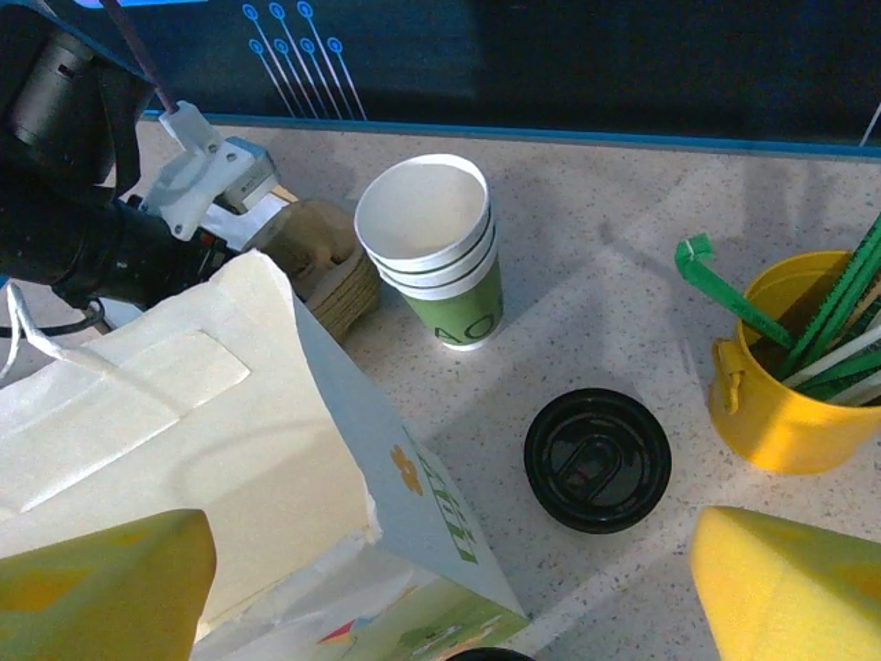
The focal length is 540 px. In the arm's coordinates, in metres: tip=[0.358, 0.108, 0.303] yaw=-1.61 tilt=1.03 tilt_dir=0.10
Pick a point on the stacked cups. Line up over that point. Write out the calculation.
Stacked cups: pixel (438, 260)
Spot straight below the gripper: (559, 631)
Offset right in the picture ≈ -0.041 m
Offset up in the picture ≈ 0.192 m
Picture right, in the arm's axes = (cos(yaw), sin(yaw)) = (cos(-1.61), sin(-1.61)) = (-0.039, -0.999)
Picture up, in the arm's axes = (-sin(yaw), cos(yaw)) = (0.999, -0.039)
Move = offset right × picture right + offset up × picture up = -0.041 × (-0.039, -0.999) + 0.192 × (0.999, -0.039) = (0.193, 0.033) m
New position = tip + move = (0.358, 0.108) + (0.193, 0.033) = (0.551, 0.141) m
Distance to move = √(0.193² + 0.033²) = 0.196 m
Lined up already (within 0.02 m)? 0.196 ≥ 0.02, so no
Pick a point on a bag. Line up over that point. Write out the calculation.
Bag: pixel (276, 455)
Spot straight below the gripper: (559, 631)
Offset right in the picture ≈ -0.120 m
Offset up in the picture ≈ 0.071 m
Picture right, in the arm's axes = (cos(yaw), sin(yaw)) = (cos(-1.61), sin(-1.61)) = (-0.039, -0.999)
Picture up, in the arm's axes = (-sin(yaw), cos(yaw)) = (0.999, -0.039)
Move = offset right × picture right + offset up × picture up = -0.120 × (-0.039, -0.999) + 0.071 × (0.999, -0.039) = (0.076, 0.117) m
New position = tip + move = (0.358, 0.108) + (0.076, 0.117) = (0.434, 0.225) m
Distance to move = √(0.076² + 0.117²) = 0.140 m
Lined up already (within 0.02 m)? 0.140 ≥ 0.02, so no
